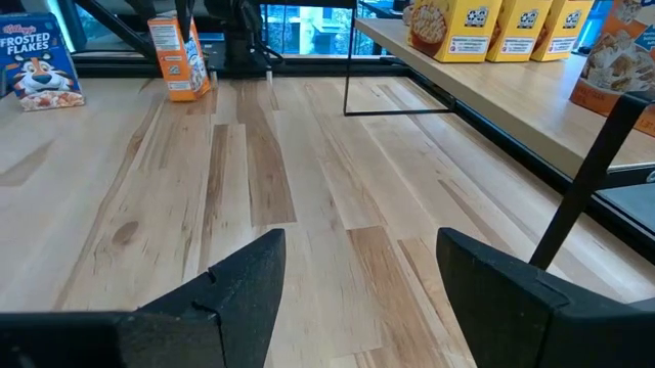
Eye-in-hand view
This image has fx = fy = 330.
What depth does the camera see pixel (342, 174) at? Use meters. Return JSON.
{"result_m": 0.402}

What depth does the camera see pixel (511, 311) at? Use meters. Return JSON.
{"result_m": 0.068}

What depth does the camera see pixel (636, 104) at? Use meters. Return JSON.
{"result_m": 0.133}

What depth does the camera see pixel (184, 170) at? Use meters. Return JSON.
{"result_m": 0.384}

What depth does the camera see pixel (220, 316) at? Use meters. Return JSON.
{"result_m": 0.060}

What depth does the camera see pixel (321, 207) at? Use meters. Return JSON.
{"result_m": 0.347}

